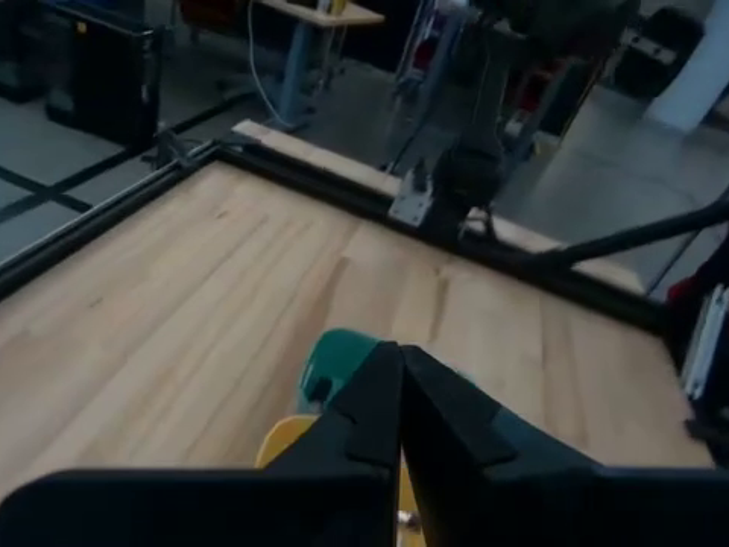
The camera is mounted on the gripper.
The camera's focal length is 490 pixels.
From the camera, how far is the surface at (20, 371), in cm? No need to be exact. 38 cm.
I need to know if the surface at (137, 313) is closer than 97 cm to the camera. Yes.
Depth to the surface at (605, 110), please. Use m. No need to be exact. 5.10 m.
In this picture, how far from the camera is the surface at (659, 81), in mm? 422 mm.
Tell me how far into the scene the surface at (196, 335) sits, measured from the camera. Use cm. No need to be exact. 47 cm.
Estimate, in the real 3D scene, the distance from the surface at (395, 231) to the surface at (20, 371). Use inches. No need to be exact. 20 in.
